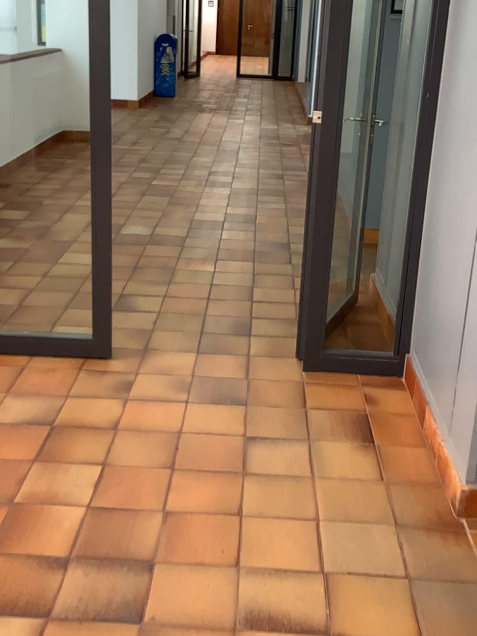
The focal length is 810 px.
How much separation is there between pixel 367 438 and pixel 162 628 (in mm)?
1248

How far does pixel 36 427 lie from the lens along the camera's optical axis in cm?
316

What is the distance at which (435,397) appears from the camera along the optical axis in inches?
127

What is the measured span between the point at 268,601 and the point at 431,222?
1.72 m

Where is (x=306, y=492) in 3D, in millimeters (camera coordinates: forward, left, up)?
(2837, -232, -589)

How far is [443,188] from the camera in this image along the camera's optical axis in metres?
3.17

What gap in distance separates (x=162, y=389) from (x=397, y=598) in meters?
1.47

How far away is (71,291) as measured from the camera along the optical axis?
4.50m

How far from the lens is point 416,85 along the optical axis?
3.43 metres

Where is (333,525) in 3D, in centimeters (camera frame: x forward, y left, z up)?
(266, -30, -66)

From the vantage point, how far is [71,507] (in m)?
2.69

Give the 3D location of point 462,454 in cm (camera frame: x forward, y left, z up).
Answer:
(274, -74, -45)

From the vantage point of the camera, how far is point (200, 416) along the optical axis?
10.9ft

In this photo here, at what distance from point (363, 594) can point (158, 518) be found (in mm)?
686

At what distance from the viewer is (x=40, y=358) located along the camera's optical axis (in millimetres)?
3730

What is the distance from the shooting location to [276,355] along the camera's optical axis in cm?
393
